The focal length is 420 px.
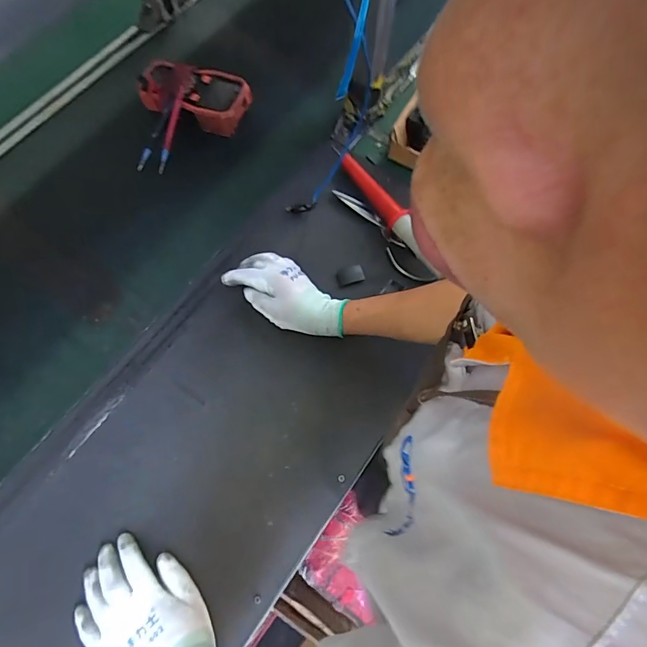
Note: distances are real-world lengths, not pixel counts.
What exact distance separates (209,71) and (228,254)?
325 millimetres

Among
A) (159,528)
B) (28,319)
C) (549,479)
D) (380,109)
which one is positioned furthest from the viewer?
(380,109)

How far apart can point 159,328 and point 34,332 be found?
17.5 centimetres

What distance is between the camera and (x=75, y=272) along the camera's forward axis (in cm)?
62.8

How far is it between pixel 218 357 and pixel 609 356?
1.786 feet

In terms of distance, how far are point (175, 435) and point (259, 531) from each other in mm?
159

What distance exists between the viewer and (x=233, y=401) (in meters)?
0.553

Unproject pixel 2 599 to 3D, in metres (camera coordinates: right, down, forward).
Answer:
(-0.366, 0.314, 0.471)

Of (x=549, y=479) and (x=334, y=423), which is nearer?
(x=549, y=479)

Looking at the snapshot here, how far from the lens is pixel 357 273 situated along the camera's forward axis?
61.5 cm

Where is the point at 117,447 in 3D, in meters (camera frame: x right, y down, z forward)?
(-0.262, 0.158, 0.527)

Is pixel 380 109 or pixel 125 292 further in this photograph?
pixel 380 109

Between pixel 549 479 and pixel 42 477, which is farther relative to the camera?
pixel 42 477

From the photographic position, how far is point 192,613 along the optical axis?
1.460 feet

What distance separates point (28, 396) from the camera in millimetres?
549

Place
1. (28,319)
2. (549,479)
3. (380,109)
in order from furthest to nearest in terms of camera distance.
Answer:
(380,109), (28,319), (549,479)

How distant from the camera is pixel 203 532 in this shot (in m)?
0.500

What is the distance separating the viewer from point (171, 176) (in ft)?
2.260

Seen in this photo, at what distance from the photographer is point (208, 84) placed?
693 millimetres

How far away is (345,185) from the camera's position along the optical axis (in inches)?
25.84

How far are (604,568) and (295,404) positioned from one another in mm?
460

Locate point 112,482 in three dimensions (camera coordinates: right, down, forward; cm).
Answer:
(-26.2, 19.7, 51.4)

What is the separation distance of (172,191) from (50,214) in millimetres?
191
